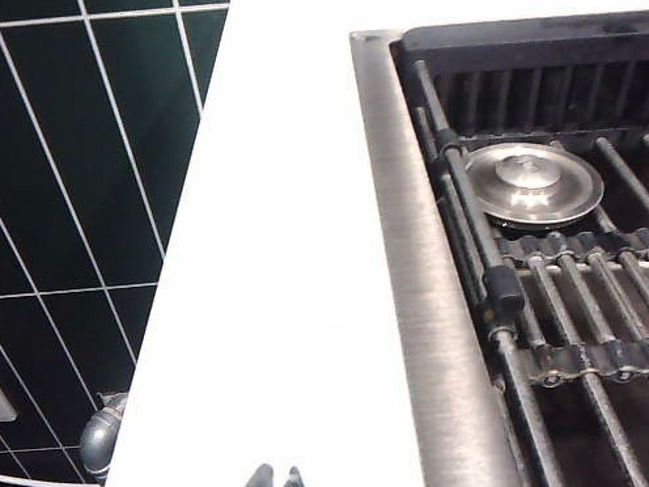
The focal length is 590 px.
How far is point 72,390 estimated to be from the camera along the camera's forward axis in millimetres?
796

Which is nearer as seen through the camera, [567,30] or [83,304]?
[567,30]

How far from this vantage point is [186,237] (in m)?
0.242

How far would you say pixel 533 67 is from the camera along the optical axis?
378mm

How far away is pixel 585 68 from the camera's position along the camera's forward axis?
1.250 feet

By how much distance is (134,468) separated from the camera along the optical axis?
0.522 ft

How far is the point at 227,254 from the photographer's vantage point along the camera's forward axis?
232 mm

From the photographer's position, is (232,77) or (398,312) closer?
(398,312)

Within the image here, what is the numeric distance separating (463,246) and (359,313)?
0.241 feet

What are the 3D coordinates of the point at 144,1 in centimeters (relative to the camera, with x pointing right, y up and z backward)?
(-14.9, 20.1, -50.2)

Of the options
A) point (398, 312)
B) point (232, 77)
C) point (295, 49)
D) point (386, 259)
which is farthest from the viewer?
point (295, 49)

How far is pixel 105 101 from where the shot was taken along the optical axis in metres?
0.553

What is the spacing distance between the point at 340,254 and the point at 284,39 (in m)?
0.236

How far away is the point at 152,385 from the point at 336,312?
6.3cm

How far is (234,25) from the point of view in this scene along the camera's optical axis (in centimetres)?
43.9

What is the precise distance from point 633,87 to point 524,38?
0.277 ft

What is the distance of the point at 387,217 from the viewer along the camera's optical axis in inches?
9.48

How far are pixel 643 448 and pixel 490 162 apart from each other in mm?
187

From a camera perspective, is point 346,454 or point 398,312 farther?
point 398,312

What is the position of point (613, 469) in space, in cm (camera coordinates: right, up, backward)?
(11.5, -9.0, -23.5)

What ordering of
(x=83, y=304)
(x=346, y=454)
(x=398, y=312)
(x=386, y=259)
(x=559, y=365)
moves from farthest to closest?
(x=83, y=304) > (x=559, y=365) > (x=386, y=259) > (x=398, y=312) > (x=346, y=454)

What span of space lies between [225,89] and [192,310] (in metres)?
0.186

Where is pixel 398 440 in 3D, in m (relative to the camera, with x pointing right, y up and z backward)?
(0.020, -0.054, -0.161)
